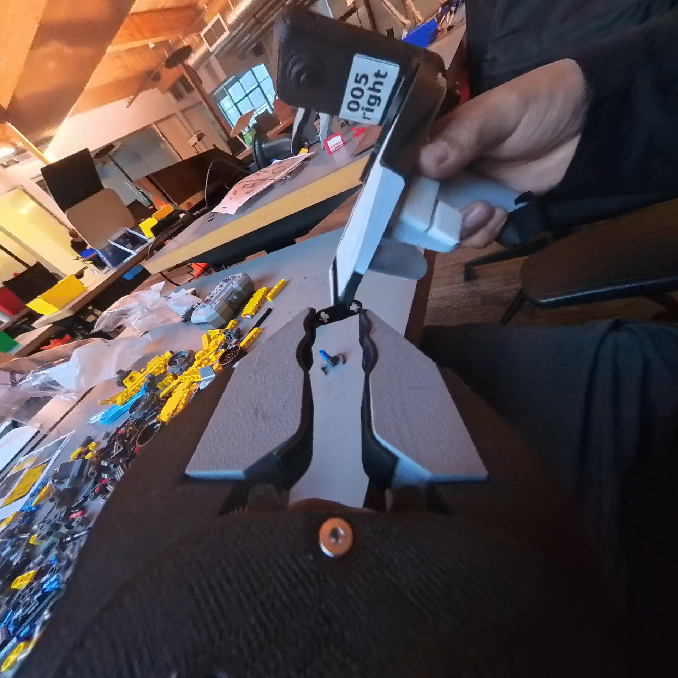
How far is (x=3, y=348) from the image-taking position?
1455 mm

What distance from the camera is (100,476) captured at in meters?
0.294

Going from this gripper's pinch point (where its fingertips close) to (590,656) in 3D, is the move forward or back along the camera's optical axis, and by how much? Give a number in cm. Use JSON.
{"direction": "back", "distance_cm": 11.4}

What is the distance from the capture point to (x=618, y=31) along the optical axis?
0.472 meters

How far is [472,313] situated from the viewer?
107.9 cm

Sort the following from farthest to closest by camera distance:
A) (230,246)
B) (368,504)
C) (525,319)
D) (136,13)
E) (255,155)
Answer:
1. (136,13)
2. (525,319)
3. (255,155)
4. (230,246)
5. (368,504)

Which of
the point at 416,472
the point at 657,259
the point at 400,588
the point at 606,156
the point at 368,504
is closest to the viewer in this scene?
the point at 400,588

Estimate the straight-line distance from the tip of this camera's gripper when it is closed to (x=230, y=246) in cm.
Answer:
56.1

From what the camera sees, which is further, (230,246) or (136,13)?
(136,13)

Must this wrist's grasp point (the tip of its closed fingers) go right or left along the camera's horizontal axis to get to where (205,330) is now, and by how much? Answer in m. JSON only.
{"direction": "left", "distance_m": 0.198}

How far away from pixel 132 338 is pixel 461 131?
0.544m

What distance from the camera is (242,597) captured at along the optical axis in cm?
4.3

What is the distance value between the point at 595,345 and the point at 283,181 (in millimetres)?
548

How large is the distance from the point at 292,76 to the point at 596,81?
181 mm

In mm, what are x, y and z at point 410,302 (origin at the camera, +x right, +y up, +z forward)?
(64, 33, 257)

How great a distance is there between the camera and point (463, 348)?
11.95 inches

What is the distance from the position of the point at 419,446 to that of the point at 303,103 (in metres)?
0.230

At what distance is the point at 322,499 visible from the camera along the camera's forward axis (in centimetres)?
16.5

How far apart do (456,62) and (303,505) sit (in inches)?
36.00

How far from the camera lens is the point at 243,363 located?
96 mm

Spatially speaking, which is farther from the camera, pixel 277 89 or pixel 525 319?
pixel 525 319

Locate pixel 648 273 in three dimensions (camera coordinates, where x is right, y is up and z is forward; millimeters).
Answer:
(226, 48, 208)

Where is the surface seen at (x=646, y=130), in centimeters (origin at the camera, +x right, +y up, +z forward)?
(18.7, 12.7, 17.3)

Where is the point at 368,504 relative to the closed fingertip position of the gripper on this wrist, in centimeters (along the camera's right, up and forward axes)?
(1.7, -10.7, 0.6)

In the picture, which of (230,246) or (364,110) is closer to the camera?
(364,110)

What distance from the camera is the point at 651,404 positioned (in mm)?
192

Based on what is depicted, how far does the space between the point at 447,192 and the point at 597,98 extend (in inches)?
3.92
